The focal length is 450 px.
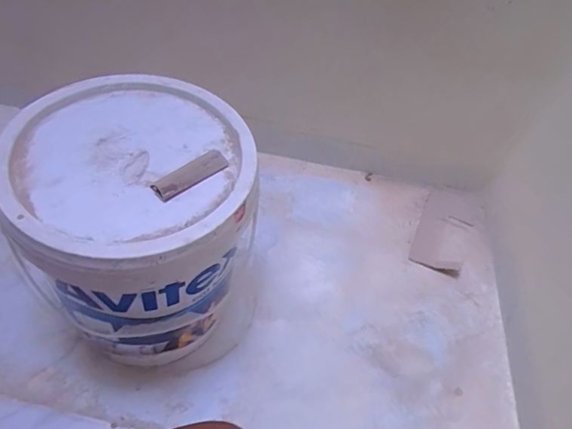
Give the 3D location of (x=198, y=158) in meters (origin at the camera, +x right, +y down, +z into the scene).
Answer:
(-0.107, -0.068, 0.540)

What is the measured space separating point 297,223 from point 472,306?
37.3 cm

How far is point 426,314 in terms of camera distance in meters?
0.858

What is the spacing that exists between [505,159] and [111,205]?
818 mm

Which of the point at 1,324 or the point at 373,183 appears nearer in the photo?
the point at 1,324

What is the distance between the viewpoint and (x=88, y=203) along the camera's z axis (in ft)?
1.590

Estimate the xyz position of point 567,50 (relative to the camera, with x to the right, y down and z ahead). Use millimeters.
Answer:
(481, -281, 795)

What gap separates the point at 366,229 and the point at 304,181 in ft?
0.598

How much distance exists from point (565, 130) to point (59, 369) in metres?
1.002

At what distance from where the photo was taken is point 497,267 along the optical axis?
0.934m

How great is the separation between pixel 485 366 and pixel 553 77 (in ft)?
1.731

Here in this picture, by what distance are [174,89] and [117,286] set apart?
278 mm

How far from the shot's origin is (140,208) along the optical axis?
48.8 centimetres

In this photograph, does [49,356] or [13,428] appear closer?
[13,428]

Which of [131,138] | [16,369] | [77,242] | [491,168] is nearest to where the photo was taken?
[77,242]

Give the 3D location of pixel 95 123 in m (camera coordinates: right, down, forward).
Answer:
(-0.243, -0.116, 0.560)

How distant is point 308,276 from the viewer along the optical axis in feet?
2.869

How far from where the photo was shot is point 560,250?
0.917m

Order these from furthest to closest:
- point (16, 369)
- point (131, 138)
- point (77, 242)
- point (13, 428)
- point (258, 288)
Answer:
point (258, 288), point (16, 369), point (13, 428), point (131, 138), point (77, 242)

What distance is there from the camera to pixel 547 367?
84.5 cm

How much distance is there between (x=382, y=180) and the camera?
1.063 metres

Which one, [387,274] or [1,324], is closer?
[1,324]

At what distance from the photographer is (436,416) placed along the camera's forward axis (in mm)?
746
